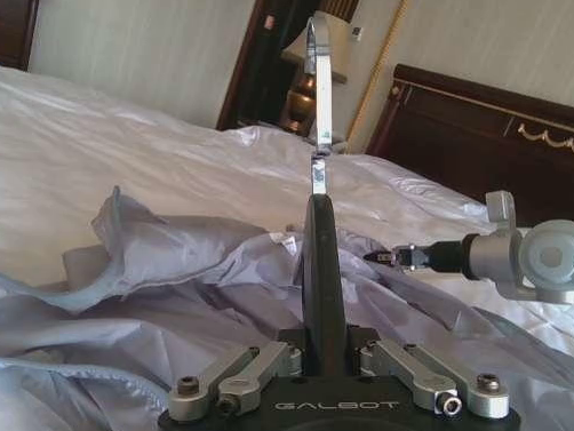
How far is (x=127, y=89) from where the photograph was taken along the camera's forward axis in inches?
139.09

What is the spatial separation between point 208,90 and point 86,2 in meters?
1.115

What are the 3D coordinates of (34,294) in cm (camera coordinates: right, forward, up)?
(-17.3, 31.0, -5.4)

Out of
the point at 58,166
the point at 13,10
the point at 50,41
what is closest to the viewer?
the point at 58,166

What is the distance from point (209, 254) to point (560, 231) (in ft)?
1.371

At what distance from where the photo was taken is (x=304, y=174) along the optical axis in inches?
61.28

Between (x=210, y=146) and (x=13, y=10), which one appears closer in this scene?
(x=210, y=146)

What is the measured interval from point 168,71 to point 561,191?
2.964 m

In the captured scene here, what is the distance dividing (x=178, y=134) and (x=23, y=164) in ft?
2.570

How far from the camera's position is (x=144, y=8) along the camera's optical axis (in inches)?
132.88

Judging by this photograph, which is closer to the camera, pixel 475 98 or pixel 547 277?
pixel 547 277

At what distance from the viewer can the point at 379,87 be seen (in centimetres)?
273.2

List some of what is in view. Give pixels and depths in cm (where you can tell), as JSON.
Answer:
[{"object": "grey-blue fabric", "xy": [138, 286], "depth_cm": 35.0}, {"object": "clothes hanger", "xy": [320, 263]}]

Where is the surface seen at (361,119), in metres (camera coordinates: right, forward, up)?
(0.465, 2.804, 0.593)

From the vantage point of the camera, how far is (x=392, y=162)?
100.16 inches

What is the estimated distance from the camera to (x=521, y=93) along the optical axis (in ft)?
6.859

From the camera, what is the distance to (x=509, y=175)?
204.9 cm

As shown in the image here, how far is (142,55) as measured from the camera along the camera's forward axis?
349.7 centimetres
